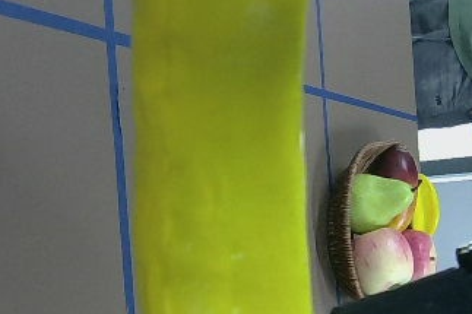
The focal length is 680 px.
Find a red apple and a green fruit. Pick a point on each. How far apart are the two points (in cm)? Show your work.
Red apple: pixel (385, 265), depth ≈ 81.7 cm
Green fruit: pixel (377, 199), depth ≈ 81.3 cm
Gap in the image plane ≈ 8.0 cm
Depth gap = 81.7 - 81.3 = 0.4 cm
Distance = √(gap in the image plane² + depth gap²) = √(8.0² + 0.4²) = 8.0 cm
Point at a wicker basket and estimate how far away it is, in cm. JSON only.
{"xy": [339, 206], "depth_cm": 81.8}
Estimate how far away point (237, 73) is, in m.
0.13
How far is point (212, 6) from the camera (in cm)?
12.4
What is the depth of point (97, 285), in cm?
49.0
